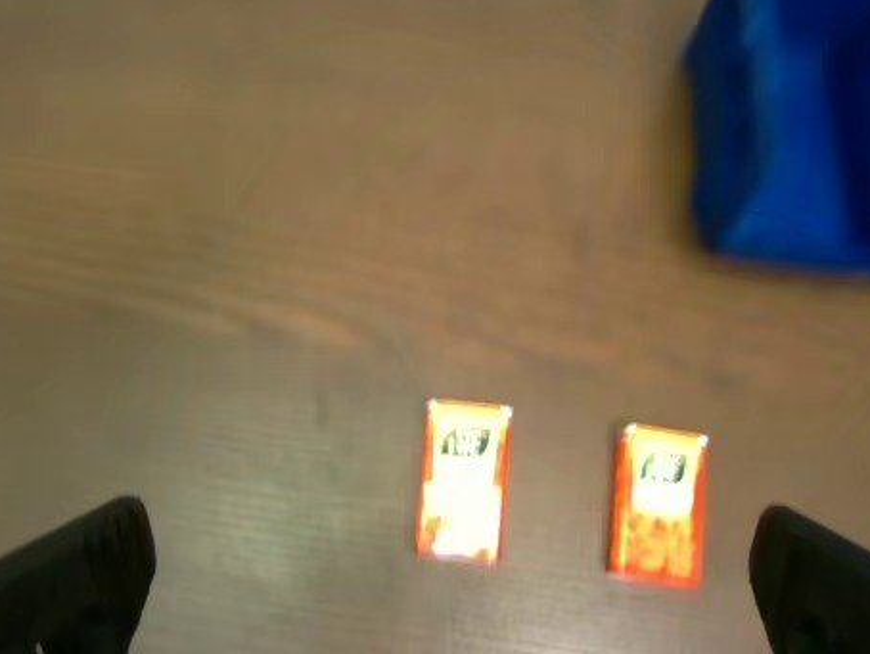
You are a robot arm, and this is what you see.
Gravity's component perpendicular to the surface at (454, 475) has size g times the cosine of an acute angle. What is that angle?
8 degrees
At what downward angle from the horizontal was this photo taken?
71 degrees
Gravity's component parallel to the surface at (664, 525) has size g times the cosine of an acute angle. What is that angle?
86 degrees
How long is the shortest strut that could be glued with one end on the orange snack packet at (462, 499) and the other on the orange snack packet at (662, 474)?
4.6 centimetres
